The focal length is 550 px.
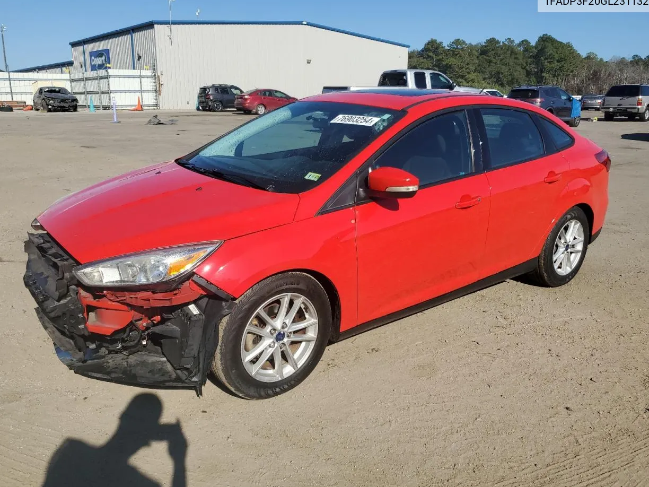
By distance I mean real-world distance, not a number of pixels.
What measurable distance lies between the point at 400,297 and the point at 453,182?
87cm

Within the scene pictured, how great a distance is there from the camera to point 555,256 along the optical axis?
4700 millimetres

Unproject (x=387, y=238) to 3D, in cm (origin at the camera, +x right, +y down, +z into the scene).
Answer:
(38, -3, 332)

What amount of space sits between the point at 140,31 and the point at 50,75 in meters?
12.4

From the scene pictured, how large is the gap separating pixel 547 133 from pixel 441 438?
2873mm

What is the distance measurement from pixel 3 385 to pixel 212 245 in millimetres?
1574

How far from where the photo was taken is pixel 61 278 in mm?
2851

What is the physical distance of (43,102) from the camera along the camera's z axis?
113 ft

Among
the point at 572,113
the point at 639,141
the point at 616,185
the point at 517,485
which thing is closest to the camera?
the point at 517,485

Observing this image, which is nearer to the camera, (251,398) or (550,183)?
(251,398)

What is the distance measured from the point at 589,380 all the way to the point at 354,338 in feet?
5.02

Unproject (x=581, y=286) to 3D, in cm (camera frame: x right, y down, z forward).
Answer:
(233, 39, 495)

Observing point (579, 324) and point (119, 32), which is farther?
point (119, 32)

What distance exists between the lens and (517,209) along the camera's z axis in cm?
409

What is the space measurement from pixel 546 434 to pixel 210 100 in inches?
1421

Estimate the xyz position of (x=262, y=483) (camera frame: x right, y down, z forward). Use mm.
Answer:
(-287, 1104, 2516)

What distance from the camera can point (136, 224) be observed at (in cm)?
296

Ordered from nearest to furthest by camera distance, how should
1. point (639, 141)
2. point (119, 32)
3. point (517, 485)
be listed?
point (517, 485) < point (639, 141) < point (119, 32)

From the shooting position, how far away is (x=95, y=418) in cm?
290

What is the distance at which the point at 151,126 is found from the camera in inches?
872

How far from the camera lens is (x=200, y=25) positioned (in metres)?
42.9

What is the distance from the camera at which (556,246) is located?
4.70 m
